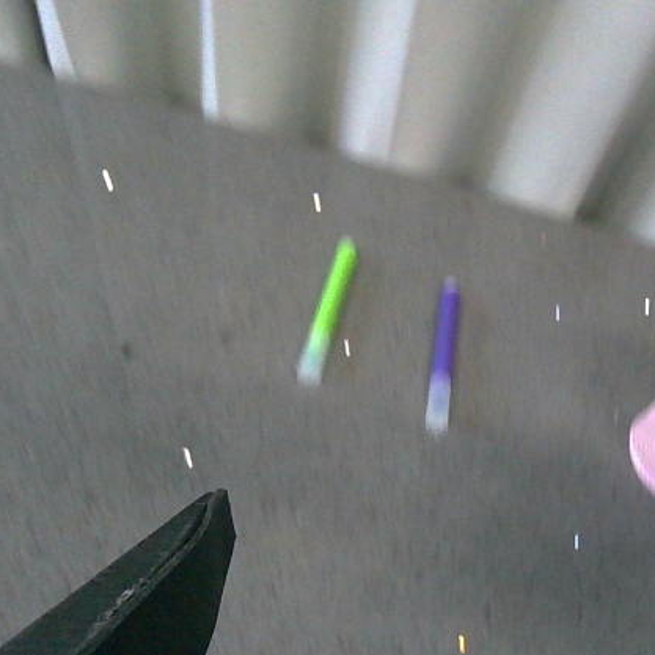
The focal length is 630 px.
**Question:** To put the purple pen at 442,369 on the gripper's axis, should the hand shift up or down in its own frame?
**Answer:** down

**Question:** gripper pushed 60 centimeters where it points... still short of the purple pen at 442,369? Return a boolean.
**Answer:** false

